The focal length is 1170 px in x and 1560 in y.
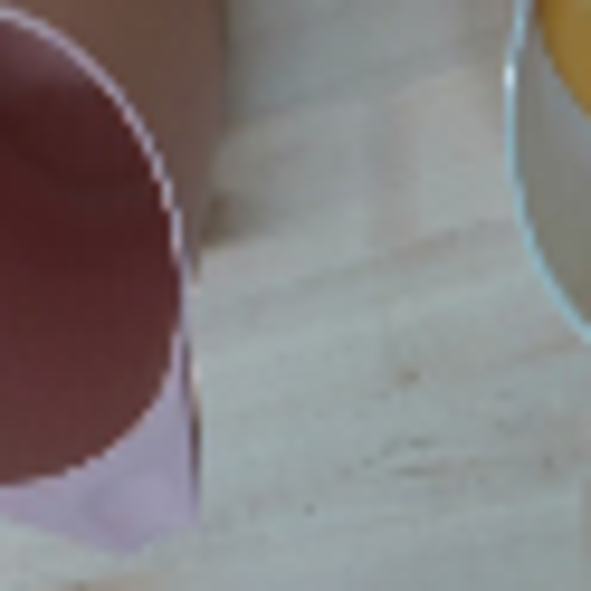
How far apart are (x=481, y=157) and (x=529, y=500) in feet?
0.301

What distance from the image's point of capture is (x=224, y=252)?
35.0 centimetres

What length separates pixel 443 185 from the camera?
1.119 feet

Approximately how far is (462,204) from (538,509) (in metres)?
0.086

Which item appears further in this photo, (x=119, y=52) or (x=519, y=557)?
(x=519, y=557)

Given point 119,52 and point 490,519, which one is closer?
point 119,52

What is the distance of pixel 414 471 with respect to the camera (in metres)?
0.374

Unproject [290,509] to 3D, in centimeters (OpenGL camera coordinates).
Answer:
(-0.2, -5.2, -38.0)

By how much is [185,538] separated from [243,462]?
0.029 m

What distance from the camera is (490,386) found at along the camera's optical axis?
0.363m

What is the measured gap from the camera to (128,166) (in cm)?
34.0

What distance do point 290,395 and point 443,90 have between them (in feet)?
0.283

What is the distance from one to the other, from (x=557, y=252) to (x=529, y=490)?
0.287ft

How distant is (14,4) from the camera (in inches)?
9.41

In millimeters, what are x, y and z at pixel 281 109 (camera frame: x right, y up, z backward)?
(-4, 39, -335)

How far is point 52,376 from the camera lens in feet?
0.952

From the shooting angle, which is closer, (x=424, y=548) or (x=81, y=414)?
(x=81, y=414)

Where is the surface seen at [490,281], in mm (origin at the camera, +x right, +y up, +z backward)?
(59, 3, -352)

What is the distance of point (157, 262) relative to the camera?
0.316 metres

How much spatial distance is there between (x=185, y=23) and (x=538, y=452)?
157 mm

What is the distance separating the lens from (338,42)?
32.7 centimetres
